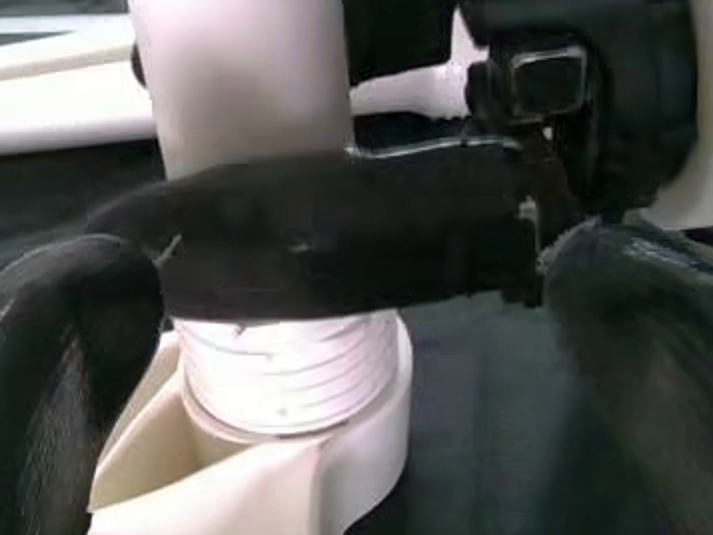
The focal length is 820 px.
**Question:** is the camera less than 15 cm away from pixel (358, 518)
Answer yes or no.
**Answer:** no

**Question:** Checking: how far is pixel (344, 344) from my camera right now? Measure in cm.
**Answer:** approx. 19.0 cm

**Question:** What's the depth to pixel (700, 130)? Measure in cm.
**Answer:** approx. 14.0 cm

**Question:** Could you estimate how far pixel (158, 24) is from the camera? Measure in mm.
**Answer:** approx. 146 mm

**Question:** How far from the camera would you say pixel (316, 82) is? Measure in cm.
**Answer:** approx. 15.1 cm

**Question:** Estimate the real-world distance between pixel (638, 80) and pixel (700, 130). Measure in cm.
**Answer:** approx. 1.5 cm

